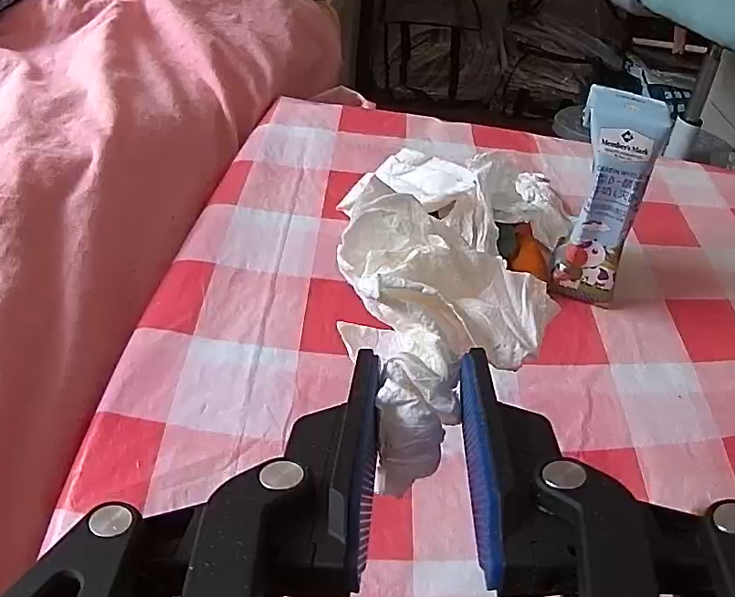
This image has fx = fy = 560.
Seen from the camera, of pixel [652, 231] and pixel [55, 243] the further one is pixel [652, 231].
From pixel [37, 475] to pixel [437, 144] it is 371 mm.
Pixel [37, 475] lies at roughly 217 mm from the camera.
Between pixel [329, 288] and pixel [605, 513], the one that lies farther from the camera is pixel [329, 288].
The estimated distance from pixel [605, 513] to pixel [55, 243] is 301 mm.
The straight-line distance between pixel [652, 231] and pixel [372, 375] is 347 mm.
